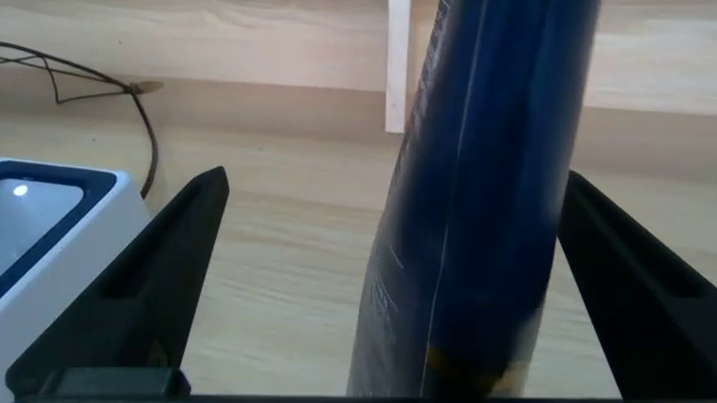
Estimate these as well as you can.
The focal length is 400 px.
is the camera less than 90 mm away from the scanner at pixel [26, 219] No
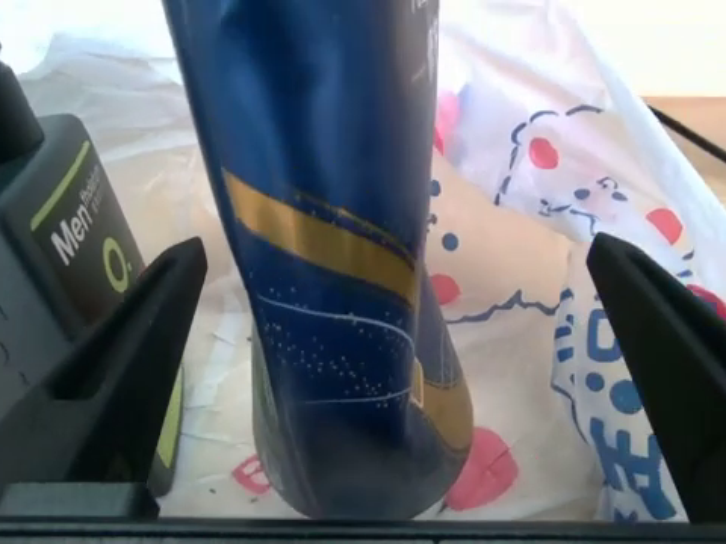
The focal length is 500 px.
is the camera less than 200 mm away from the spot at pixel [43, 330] Yes
